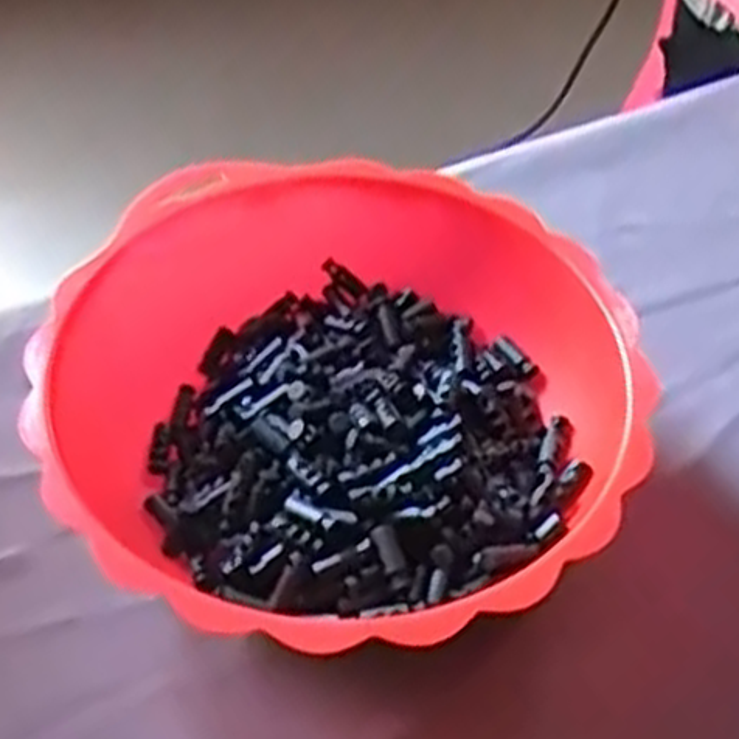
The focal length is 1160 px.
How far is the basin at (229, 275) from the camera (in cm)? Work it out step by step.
Edge pixels: (21, 405), (655, 405)
Physical size ≈ 26.7 cm
Size in the image = 655 - 21 = 634 px
Depth = focal length × physical size / size in the image = 1160 × 26.7 / 634 = 48.9 cm
